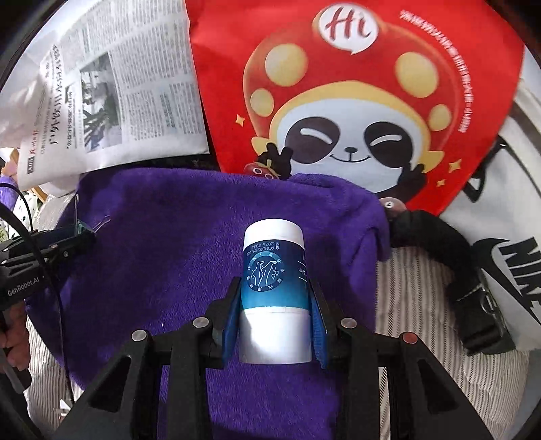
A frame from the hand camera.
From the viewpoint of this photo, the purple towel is 16.1cm away.
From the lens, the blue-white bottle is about 9.0cm away.
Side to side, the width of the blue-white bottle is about 3.3cm.
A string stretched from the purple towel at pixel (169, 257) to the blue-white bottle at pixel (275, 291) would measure 11.5cm.
